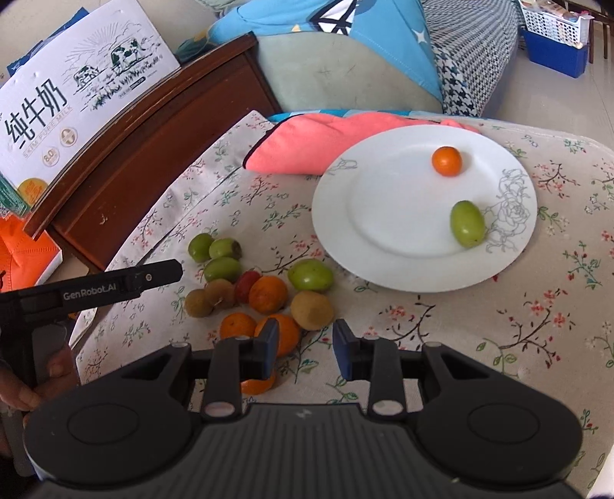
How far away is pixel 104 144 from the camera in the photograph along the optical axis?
12.10 inches

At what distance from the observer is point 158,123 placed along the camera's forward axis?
0.365 metres

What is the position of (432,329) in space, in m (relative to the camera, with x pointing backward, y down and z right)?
(-0.172, 0.047, 0.086)

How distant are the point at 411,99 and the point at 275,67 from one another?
0.261 m

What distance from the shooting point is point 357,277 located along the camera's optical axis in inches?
8.64

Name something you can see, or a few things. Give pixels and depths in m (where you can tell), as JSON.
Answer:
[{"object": "red fruit", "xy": [247, 286], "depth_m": 0.240}, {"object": "orange", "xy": [286, 336]}, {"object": "pink cloth", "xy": [307, 141], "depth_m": 0.336}, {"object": "white plate", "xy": [383, 214], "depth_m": 0.242}, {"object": "green fruit", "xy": [466, 223], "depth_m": 0.178}]

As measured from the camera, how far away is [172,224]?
39.5 cm

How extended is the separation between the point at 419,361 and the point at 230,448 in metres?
0.066

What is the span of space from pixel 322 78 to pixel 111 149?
350mm

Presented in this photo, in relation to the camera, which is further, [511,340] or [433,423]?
[511,340]

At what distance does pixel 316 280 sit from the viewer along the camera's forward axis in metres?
0.210

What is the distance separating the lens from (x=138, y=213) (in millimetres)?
394

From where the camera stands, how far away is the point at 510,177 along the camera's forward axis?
19.9cm

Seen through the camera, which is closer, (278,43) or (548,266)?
(548,266)

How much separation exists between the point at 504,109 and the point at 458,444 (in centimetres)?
118.6

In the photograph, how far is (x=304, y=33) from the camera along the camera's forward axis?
1.134ft

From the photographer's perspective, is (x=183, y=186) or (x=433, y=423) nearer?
(x=433, y=423)

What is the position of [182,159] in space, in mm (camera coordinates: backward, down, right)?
(-418, -161, -197)
